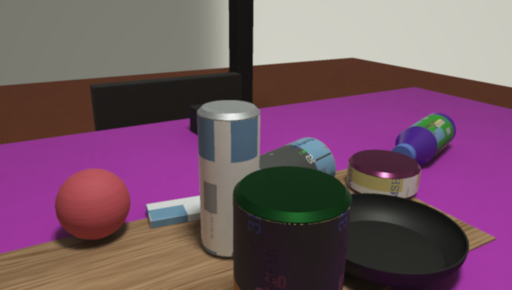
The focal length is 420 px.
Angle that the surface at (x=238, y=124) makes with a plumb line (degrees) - 0°
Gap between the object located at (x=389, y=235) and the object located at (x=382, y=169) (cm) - 3.9 cm
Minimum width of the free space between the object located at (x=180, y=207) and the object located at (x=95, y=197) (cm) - 2.3 cm
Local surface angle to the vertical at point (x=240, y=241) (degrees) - 0°
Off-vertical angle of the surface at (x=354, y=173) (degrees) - 0°
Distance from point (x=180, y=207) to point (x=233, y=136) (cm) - 14.6 cm
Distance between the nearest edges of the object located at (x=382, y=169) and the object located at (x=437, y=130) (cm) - 1.0 cm
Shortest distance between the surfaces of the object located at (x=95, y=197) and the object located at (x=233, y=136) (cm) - 7.1 cm
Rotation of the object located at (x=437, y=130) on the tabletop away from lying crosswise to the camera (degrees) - 51°
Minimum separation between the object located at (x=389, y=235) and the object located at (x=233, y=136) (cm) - 4.8 cm
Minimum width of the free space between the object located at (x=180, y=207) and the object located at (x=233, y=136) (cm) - 2.6 cm
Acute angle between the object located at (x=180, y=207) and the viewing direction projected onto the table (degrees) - 68°
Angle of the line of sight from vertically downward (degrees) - 70°
